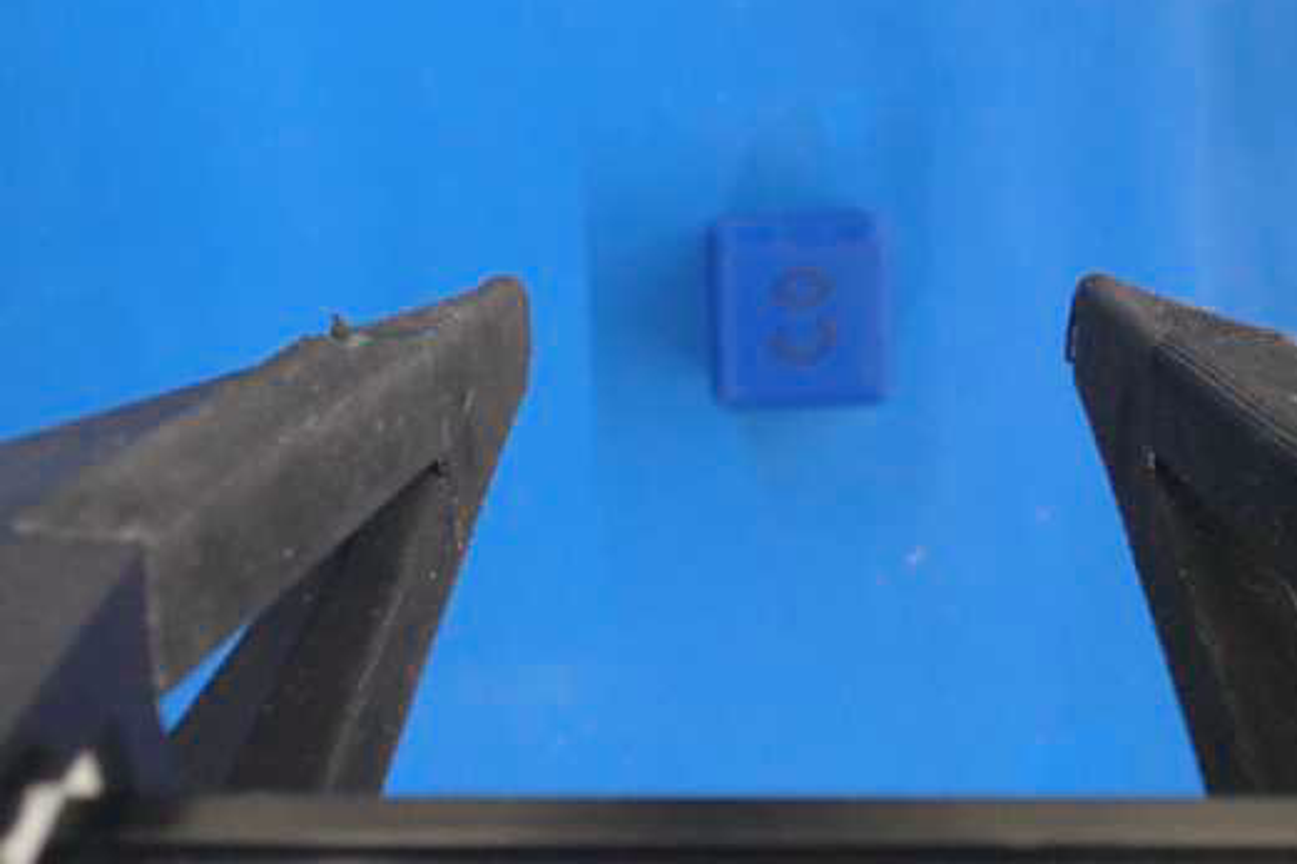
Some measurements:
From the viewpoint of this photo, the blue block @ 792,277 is 32.4 cm away.
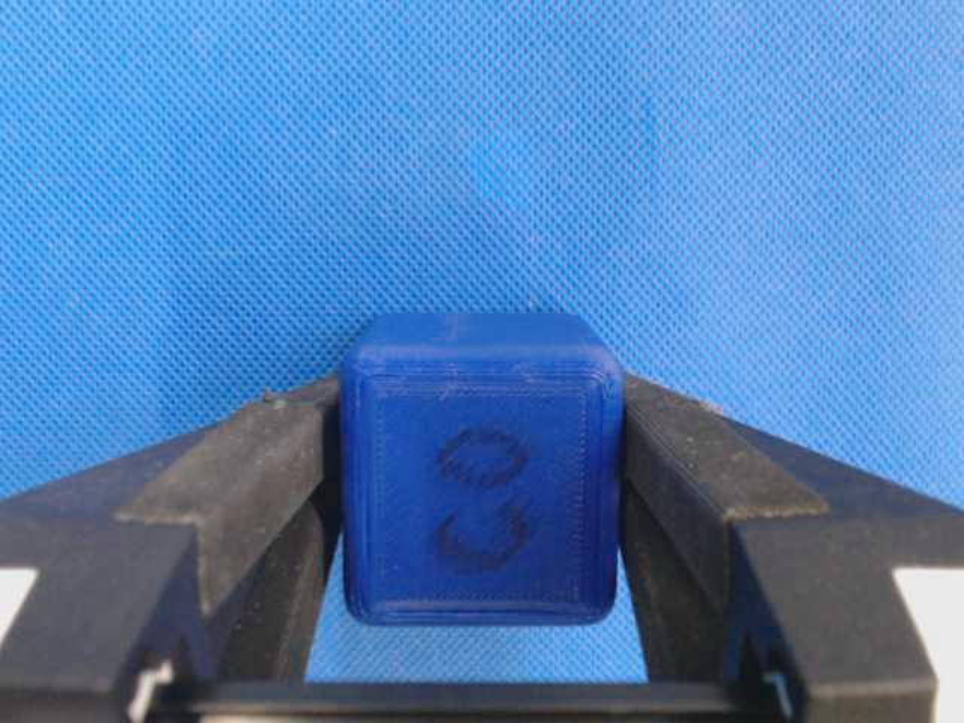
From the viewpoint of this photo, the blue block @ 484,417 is 13.3 cm away.
